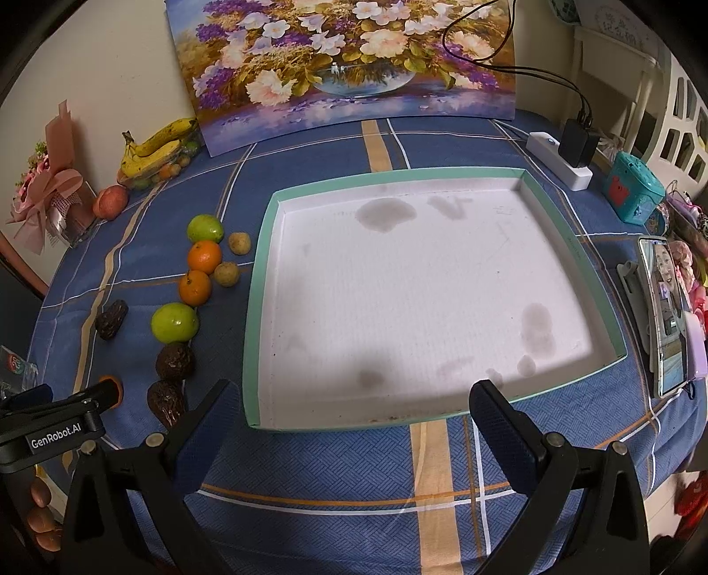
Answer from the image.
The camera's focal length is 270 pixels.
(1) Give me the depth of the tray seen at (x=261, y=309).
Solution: roughly 8.2 inches
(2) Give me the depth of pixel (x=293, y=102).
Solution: roughly 14.1 inches
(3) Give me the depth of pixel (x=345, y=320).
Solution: roughly 8.3 inches
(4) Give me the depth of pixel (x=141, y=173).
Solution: roughly 14.8 inches
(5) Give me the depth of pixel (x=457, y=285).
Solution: roughly 8.3 inches
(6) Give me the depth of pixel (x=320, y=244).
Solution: roughly 9.9 inches
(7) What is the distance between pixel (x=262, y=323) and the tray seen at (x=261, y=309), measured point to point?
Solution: roughly 0.4 inches
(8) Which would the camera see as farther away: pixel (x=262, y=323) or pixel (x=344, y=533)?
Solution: pixel (x=262, y=323)
